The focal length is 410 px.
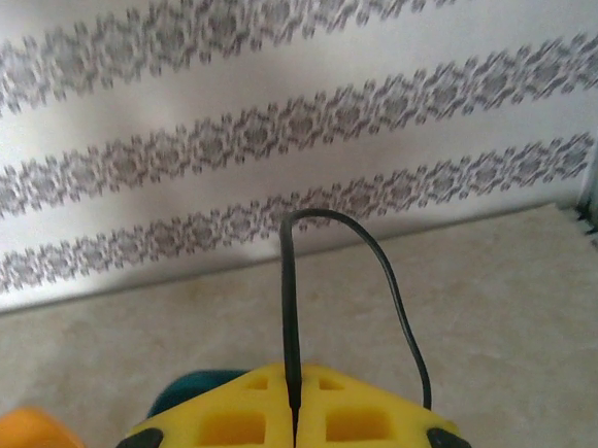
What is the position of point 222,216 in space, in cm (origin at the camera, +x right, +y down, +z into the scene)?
(-11.2, -1.0, 59.1)

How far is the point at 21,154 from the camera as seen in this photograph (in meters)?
0.510

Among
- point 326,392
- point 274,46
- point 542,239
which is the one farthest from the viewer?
point 542,239

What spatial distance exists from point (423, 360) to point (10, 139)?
0.564 meters

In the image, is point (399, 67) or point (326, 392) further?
point (399, 67)

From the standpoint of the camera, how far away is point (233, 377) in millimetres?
413

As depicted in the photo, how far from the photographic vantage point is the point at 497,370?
0.428 metres

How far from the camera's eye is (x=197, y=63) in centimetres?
46.0

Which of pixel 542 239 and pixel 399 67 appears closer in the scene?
pixel 399 67

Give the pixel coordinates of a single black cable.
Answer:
[288, 280]

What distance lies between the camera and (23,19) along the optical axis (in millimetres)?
419

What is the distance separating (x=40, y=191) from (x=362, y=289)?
0.460 m

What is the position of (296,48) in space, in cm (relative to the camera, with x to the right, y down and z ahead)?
(-0.3, -19.7, 45.8)

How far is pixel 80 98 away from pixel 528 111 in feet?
1.807

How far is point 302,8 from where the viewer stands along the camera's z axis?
43.4cm

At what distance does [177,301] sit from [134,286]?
0.106 m

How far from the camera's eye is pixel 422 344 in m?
0.468

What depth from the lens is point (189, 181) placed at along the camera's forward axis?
0.552m
